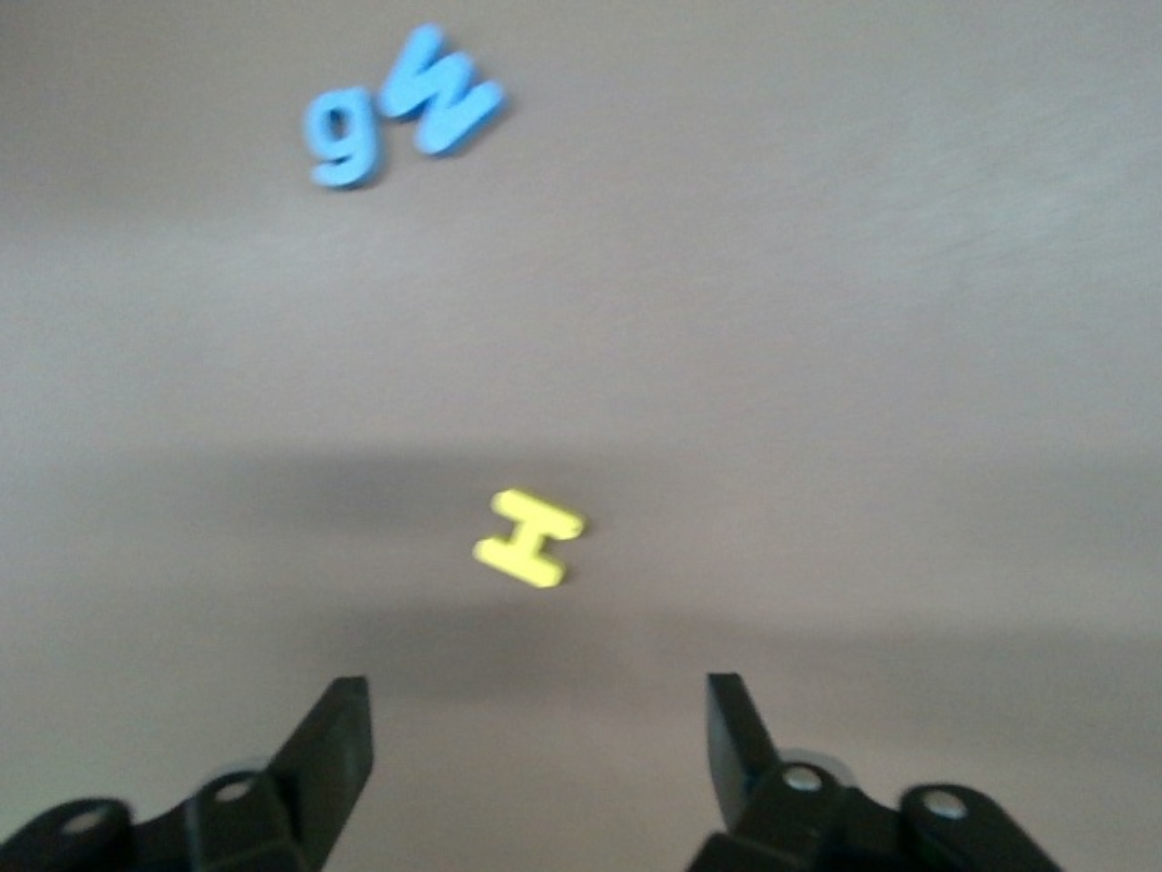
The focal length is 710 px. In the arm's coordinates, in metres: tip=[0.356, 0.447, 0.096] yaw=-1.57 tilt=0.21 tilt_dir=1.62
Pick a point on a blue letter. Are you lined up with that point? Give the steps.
Blue letter: pixel (340, 128)
Where the gripper would land: (610, 565)
Gap right in the picture ≈ -0.099 m
Gap up in the picture ≈ 0.162 m
Picture right, in the arm's axes = (cos(yaw), sin(yaw)) = (cos(-1.57), sin(-1.57)) = (0.001, -1.000)
Picture up, in the arm's axes = (-sin(yaw), cos(yaw)) = (1.000, 0.001)
Move = gap right × picture right + gap up × picture up = -0.099 × (0.001, -1.000) + 0.162 × (1.000, 0.001) = (0.162, 0.099) m
Target = tip + move = (0.356, 0.447) + (0.162, 0.099) = (0.518, 0.546) m
Distance to move = √(0.162² + 0.099²) = 0.190 m
Lined up (within 0.02 m)? 0.190 ≥ 0.02, so no
